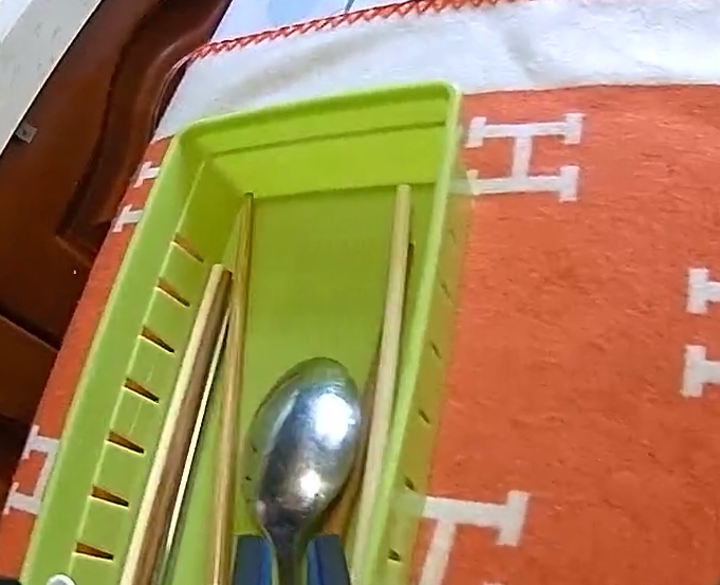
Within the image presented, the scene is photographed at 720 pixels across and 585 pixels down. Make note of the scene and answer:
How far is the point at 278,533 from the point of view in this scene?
186 millimetres

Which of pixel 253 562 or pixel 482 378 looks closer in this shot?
pixel 253 562

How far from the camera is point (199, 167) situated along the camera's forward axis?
0.26m

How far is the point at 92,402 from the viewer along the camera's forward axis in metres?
0.20

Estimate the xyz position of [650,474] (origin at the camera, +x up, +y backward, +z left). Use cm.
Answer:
(-4.9, -16.9, -8.6)

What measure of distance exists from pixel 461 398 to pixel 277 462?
0.06 meters

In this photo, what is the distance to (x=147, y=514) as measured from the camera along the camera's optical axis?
0.706ft

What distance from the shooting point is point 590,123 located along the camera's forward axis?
0.24m

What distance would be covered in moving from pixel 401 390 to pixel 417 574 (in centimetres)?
6.3

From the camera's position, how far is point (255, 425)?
212 millimetres

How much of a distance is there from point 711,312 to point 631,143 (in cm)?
7.5

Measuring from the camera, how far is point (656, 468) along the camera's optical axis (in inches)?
6.68

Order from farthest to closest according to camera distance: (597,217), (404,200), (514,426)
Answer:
(404,200) > (597,217) > (514,426)

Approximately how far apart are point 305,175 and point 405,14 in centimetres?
11.9

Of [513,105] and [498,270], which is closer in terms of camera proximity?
[498,270]

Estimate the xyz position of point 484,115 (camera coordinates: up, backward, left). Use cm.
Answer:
(7.4, -26.0, -5.2)

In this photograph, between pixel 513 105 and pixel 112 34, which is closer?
pixel 513 105

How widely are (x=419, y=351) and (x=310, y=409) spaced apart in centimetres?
5.6

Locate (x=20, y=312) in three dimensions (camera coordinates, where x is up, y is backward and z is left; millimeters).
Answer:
(-7, -331, 191)

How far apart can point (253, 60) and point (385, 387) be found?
8.70 inches

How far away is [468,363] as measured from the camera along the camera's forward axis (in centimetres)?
20.9

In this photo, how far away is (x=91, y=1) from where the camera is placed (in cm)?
33.6

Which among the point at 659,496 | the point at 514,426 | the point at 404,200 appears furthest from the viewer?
the point at 404,200
